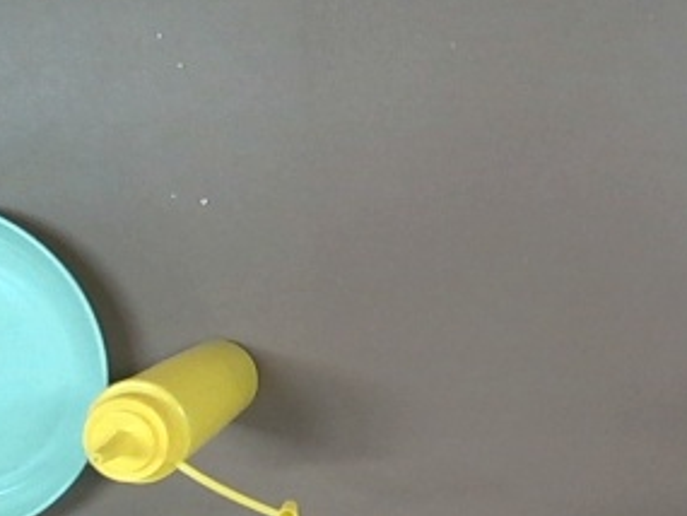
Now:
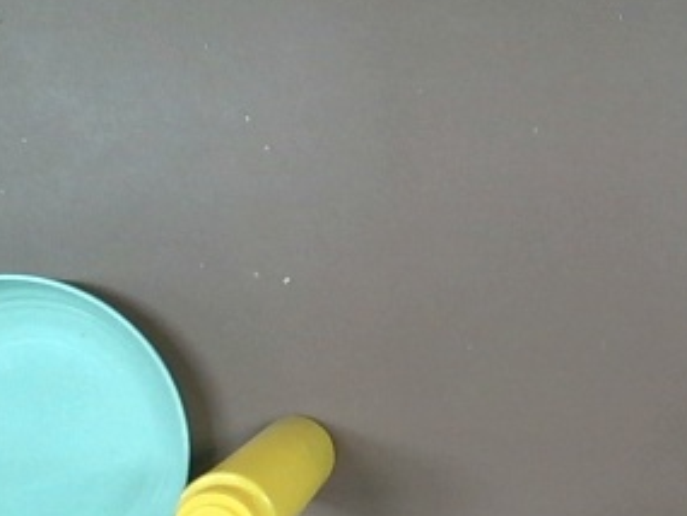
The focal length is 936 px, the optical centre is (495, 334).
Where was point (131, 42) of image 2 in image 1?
out of view
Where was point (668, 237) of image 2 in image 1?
[588, 152]
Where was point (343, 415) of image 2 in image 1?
[266, 339]
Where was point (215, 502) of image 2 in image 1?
[125, 408]
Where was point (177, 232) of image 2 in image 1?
[89, 153]
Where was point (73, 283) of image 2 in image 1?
out of view
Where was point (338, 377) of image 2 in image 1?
[259, 299]
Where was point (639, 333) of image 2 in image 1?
[561, 250]
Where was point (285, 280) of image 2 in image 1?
[203, 201]
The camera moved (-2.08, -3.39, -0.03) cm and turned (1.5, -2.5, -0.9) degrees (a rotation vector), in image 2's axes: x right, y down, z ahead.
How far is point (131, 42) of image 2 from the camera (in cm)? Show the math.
In image 1: out of view, so can't triangulate
Depth ~ 53.2 cm
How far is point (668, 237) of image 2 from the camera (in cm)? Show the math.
In image 1: (588, 152)
Lens distortion: small
Corrected for the turn = (588, 152) rotated by (-1.5, 2.5, 0.9) degrees = (632, 178)
Disparity in y = 178 - 237 = -59 px
Pixels from centre = 178 - 334 = -156 px
Depth = (focal length * move down - pixels from centre * move ahead) / disparity = (936 * (-3.39) - (-156) * (-0.03)) / (-59) = (-3173.04 - 4.68) / (-59) = -3177.72 / (-59) = 53.9 cm
